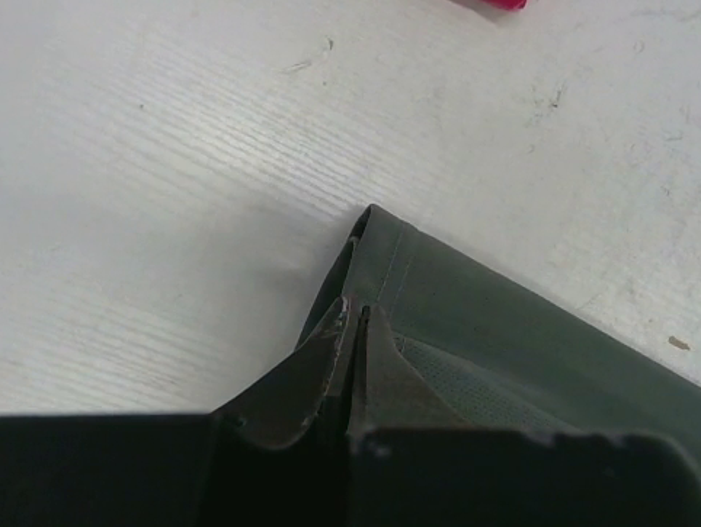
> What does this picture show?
Dark gripper jaws are at a folded, stitched piece of dark grey-green fabric on a scuffed white surface, with a bit of something red at the top edge.
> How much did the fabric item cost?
Can't tell from the photo.
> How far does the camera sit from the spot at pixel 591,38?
234 millimeters or so.
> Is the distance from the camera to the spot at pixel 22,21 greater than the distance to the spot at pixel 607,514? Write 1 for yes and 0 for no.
1
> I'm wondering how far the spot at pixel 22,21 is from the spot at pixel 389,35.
They're about 131 millimeters apart.
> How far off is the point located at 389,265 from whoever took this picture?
It's 226 millimeters away.
